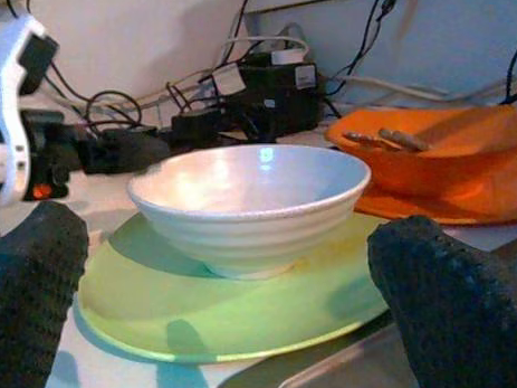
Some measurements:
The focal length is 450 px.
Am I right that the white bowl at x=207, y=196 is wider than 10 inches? no
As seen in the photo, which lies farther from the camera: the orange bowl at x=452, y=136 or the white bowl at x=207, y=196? the orange bowl
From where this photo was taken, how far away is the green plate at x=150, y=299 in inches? 11.2 inches
